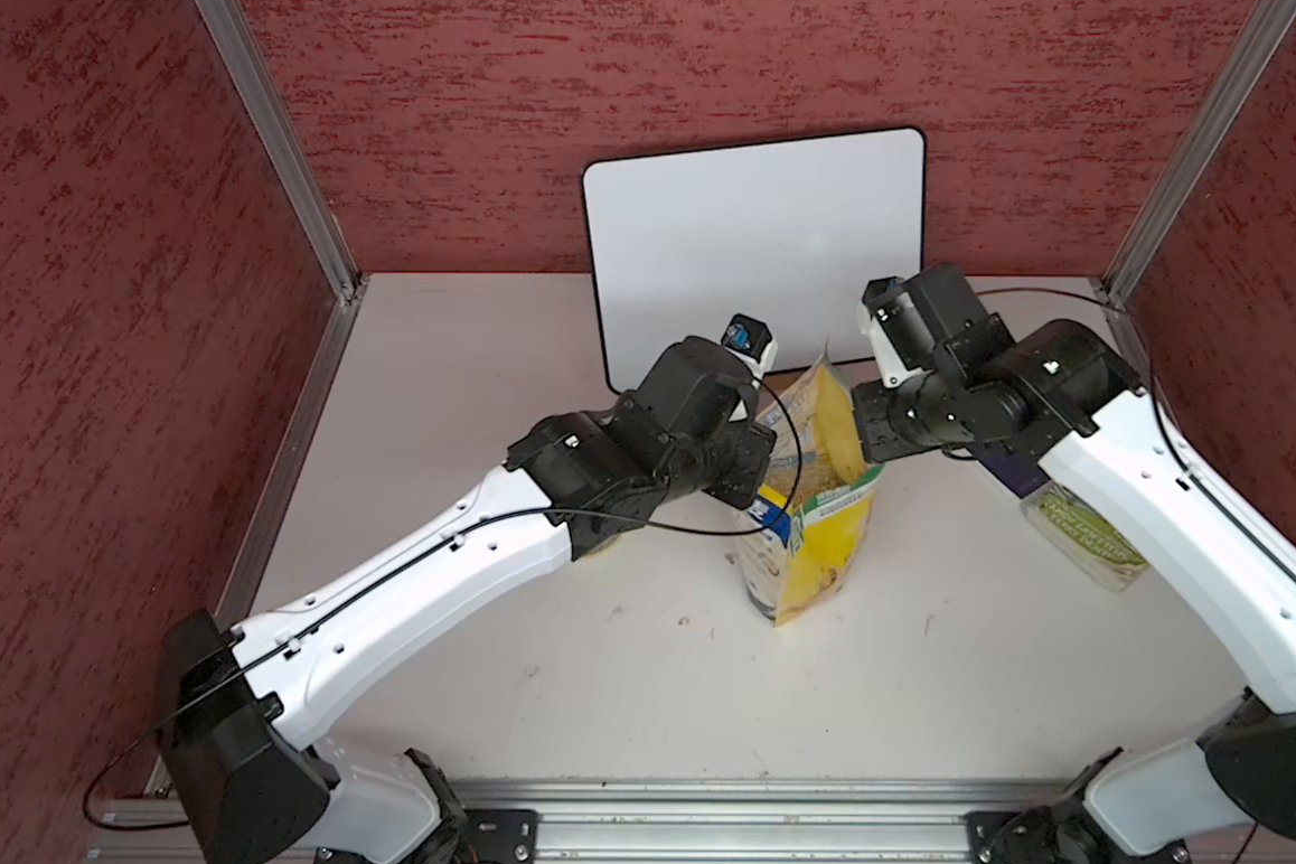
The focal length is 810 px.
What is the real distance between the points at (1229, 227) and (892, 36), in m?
0.503
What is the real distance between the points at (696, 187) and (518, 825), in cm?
67.2
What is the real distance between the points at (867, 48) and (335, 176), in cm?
73.4
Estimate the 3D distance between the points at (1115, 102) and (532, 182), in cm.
77.8
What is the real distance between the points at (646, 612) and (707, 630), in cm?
7.1
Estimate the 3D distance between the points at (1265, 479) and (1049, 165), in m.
0.476
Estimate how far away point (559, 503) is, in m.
0.488
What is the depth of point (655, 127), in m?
1.062
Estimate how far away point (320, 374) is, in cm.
117.8
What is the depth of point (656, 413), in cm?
54.1
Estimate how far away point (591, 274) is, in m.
0.967
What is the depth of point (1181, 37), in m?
0.972
